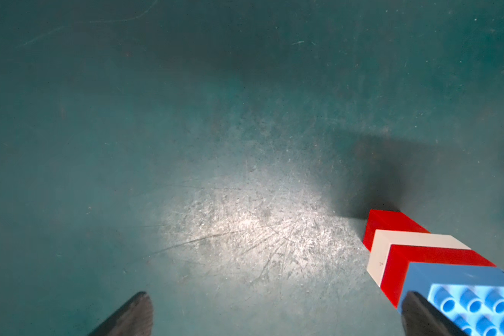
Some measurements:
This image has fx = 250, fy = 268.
Q1. left or right for the blue brick at column 477, row 295
A1. right

Q2. Tell me the distance from the viewpoint to the blue brick at column 477, row 295.
A2. 134 mm

